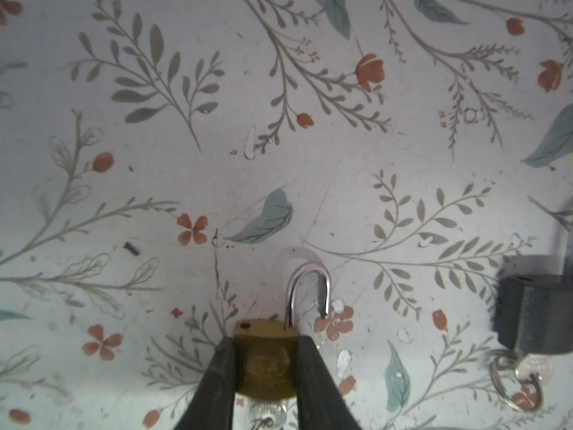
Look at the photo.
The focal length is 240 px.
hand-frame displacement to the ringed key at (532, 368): right by 0.123 metres; down by 0.022 metres; forward by 0.006 metres
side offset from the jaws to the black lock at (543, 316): right by 0.111 metres
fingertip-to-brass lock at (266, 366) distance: 0.009 metres
